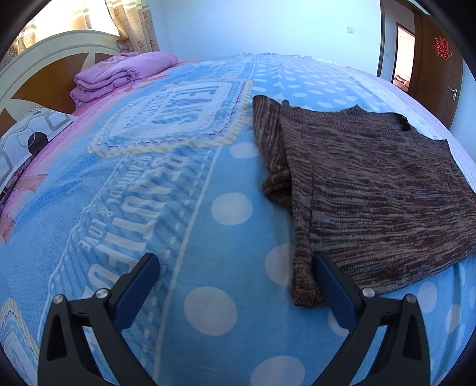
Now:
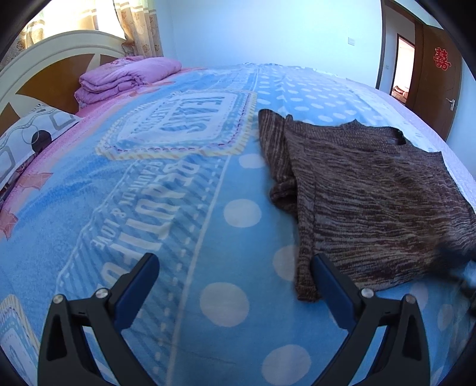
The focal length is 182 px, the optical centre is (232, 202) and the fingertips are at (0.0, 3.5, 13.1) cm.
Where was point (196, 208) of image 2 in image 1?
[183, 205]
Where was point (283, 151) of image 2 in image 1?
[278, 138]
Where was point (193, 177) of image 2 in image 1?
[181, 170]
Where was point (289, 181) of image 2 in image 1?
[283, 172]
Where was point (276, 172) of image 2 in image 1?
[270, 162]
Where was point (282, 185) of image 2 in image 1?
[275, 177]
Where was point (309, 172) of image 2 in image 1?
[306, 162]
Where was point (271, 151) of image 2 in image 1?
[265, 139]
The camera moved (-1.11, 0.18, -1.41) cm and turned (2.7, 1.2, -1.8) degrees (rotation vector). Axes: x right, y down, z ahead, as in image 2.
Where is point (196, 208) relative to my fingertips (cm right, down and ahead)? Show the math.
In image 1: (183, 205)
Lens distortion: too large to triangulate
Estimated depth ≈ 15.0 cm
Right of the camera = (x − centre x) × depth ÷ focal length = (196 − 232) × 15.0 ÷ 182 = -3.0 cm
Down from the camera = (y − centre y) × depth ÷ focal length = (208 − 202) × 15.0 ÷ 182 = 0.5 cm
From the fingertips = (right, down, depth) − fingertips = (-3.0, 0.5, 15.0) − (0.0, 3.5, 13.1) = (-3.0, -3.0, 1.9) cm
Between the fingers? no
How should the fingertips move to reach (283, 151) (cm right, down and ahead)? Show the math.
In image 1: (278, 138)
Lens distortion: small
Corrected for the turn = (278, 138) rotated by (-2.7, -1.2, 1.8) degrees = (275, 149)
Parallax in x = 275 − 283 = -8 px, too small to triangulate
Estimated depth ≈ 18.6 cm
Right of the camera ≈ 5.5 cm
Down from the camera ≈ -5.5 cm
From the fingertips = (right, down, depth) − fingertips = (5.5, -5.5, 18.6) − (0.0, 3.5, 13.1) = (5.5, -9.0, 5.5) cm
Between the fingers? no
